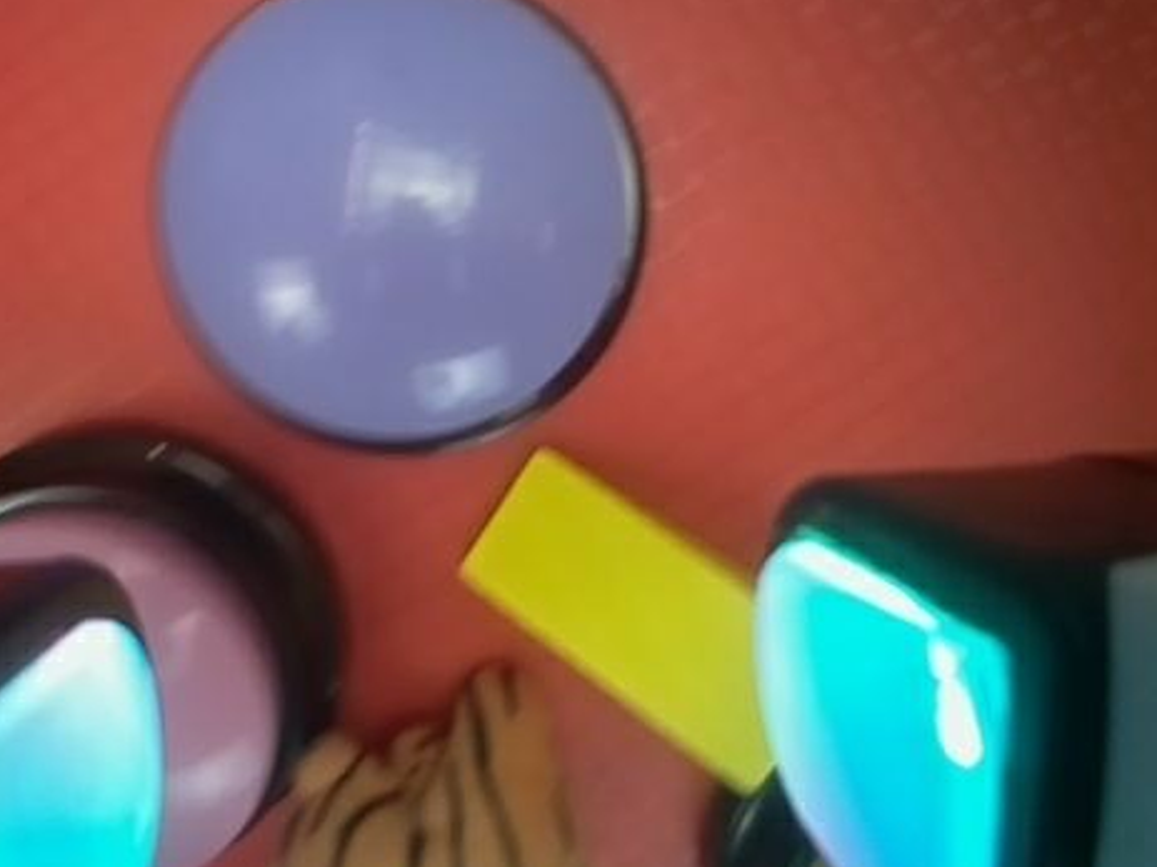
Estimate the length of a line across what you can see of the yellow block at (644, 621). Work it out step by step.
Physical size: about 3.3 cm
Edges: (596, 686), (700, 549)
Size in pixels = sqrt((700 - 596)^2 + (686 - 549)^2) = 172 px
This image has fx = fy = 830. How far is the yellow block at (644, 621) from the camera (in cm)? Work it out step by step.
Depth = focal length * physical size / size in pixels = 830 * 3.3 / 172 = 15.9 cm
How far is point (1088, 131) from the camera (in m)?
0.166
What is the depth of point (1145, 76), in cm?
16.5
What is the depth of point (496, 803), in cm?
14.3
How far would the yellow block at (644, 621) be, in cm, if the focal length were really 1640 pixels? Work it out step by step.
Depth = focal length * physical size / size in pixels = 1640 * 3.3 / 172 = 31.5 cm
